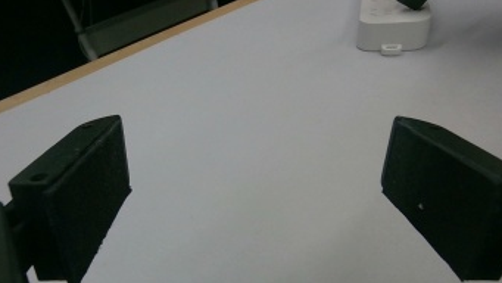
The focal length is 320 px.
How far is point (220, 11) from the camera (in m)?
0.568
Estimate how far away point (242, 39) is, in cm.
44.3
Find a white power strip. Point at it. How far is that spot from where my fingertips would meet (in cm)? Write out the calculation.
Where the fingertips would meet: at (261, 153), depth ~ 11.2 cm
White power strip: at (393, 25), depth ~ 31.9 cm
Forward = object depth - fingertip depth = 31.9 - 11.2 = 20.7 cm
Right of the fingertips ~ 15.2 cm
Down from the fingertips ~ -12.4 cm
Straight-line distance = sqrt(forward**2 + right**2 + down**2) = sqrt(20.7**2 + 15.2**2 + (-12.4)**2) = 28.5 cm
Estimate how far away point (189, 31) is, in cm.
51.2
